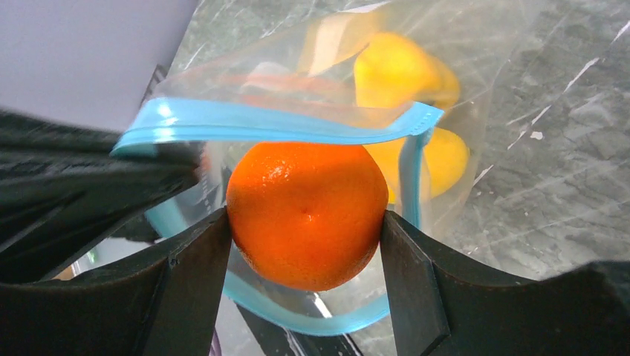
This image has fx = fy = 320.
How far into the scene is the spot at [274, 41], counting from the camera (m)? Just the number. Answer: 0.404
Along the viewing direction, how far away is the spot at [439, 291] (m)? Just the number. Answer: 0.072
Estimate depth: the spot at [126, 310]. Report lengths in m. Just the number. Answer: 0.065
